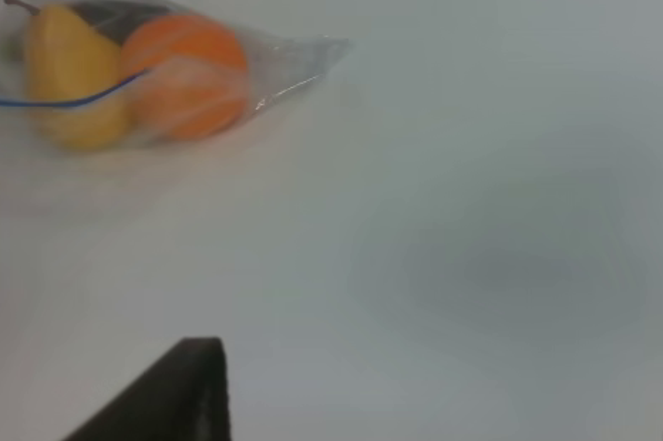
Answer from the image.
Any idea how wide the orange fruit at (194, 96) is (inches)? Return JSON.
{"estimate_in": 2.6}

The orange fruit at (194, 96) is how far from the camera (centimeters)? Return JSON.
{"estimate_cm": 51.2}

